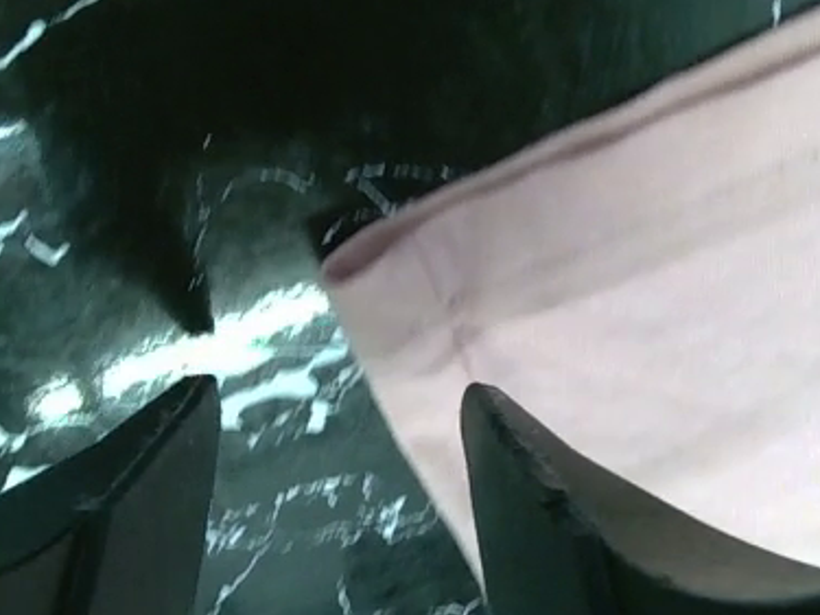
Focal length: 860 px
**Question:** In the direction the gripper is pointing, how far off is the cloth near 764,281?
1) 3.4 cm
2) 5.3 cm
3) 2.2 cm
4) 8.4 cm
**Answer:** 1) 3.4 cm

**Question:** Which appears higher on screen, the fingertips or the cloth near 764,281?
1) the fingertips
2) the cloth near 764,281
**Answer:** 2) the cloth near 764,281

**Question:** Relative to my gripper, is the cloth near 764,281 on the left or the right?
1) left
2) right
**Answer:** 2) right

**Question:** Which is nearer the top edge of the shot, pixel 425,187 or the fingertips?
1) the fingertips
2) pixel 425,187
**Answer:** 2) pixel 425,187

